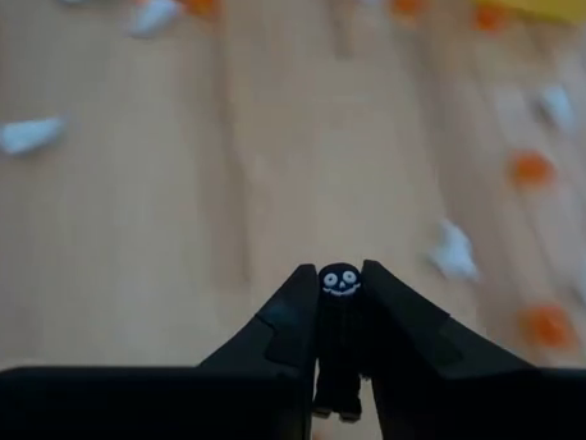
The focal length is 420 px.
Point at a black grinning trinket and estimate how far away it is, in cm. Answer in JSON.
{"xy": [339, 315], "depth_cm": 9.5}
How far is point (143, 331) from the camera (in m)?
0.185
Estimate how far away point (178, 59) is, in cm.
24.7
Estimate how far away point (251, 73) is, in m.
0.250
